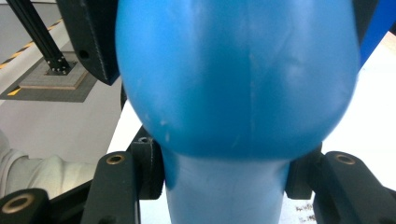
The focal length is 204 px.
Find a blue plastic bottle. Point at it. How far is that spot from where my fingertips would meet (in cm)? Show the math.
Where the fingertips would meet: pixel (213, 123), depth ≈ 11.2 cm
Blue plastic bottle: pixel (234, 78), depth ≈ 4.6 cm
Forward = object depth − fingertip depth = 4.6 − 11.2 = -6.6 cm
Right of the fingertips ≈ -0.1 cm
Down from the fingertips ≈ -1.4 cm
Total distance = √(forward² + right² + down²) = √((-6.6)² + (-0.1)² + (-1.4)²) = 6.7 cm
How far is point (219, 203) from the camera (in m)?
0.073
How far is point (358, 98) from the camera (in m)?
0.318
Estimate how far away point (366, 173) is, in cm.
6.2
